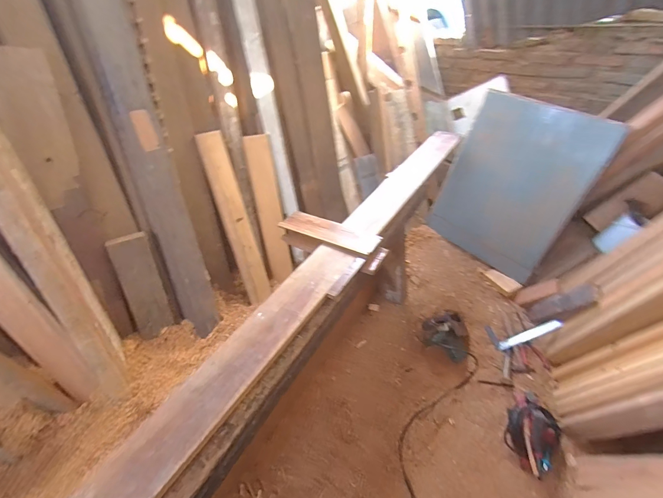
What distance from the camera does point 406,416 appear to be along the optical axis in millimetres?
1351

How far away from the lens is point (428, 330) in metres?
1.52

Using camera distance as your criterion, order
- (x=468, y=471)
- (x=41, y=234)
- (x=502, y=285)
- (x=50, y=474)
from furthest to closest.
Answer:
(x=502, y=285), (x=468, y=471), (x=50, y=474), (x=41, y=234)

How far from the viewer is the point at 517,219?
170.4cm

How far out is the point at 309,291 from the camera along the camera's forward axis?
1.01 metres

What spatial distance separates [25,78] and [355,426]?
5.162 ft

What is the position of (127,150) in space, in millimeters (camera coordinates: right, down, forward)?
(-687, -333, 1113)

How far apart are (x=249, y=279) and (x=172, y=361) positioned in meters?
0.46

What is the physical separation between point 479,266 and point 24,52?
6.419 ft

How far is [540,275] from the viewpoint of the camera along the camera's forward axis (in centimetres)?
161.5

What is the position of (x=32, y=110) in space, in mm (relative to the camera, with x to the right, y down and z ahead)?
(-830, -383, 915)

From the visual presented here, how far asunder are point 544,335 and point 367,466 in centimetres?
96.7

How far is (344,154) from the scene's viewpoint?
5.698 ft

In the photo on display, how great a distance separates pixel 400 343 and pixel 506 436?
53.3 cm

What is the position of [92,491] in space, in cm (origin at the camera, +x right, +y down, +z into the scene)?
(-47.2, 47.9, 65.3)

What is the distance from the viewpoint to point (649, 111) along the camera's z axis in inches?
51.95

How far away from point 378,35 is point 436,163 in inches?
40.51

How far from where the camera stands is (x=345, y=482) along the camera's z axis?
1.20 m

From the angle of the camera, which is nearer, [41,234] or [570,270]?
[41,234]

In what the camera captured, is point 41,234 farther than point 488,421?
No

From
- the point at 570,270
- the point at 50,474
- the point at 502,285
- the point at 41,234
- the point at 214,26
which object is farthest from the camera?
the point at 502,285

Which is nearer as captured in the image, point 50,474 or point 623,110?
point 50,474

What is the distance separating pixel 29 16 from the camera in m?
0.94
